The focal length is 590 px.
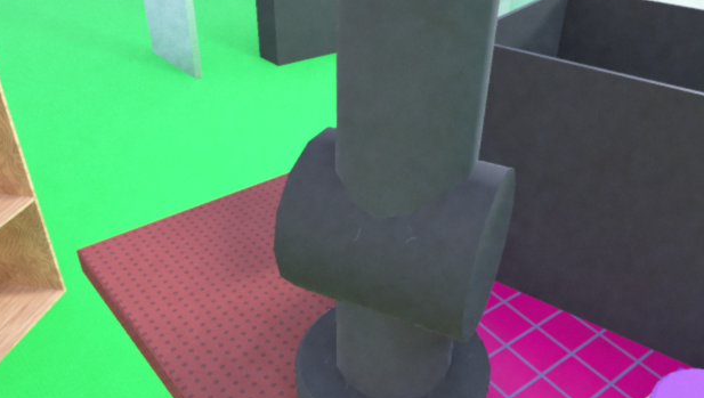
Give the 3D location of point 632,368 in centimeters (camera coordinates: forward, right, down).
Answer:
(45.6, 22.4, 13.6)

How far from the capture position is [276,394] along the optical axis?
44.2 centimetres

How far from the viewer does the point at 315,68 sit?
287.4 cm

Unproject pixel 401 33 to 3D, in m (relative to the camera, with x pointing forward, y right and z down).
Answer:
(0.263, 0.022, -0.075)

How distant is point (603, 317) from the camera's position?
1.604 feet

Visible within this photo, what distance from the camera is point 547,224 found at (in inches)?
19.04

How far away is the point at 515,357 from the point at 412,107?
0.898 ft

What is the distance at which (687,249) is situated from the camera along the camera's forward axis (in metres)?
0.417

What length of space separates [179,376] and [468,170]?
0.281m

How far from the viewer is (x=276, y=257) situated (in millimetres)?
351

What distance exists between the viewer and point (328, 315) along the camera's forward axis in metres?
0.460

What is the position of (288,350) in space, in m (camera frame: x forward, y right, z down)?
(0.478, -0.050, 0.120)

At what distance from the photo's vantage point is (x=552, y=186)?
465 millimetres

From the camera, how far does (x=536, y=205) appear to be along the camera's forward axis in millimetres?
482
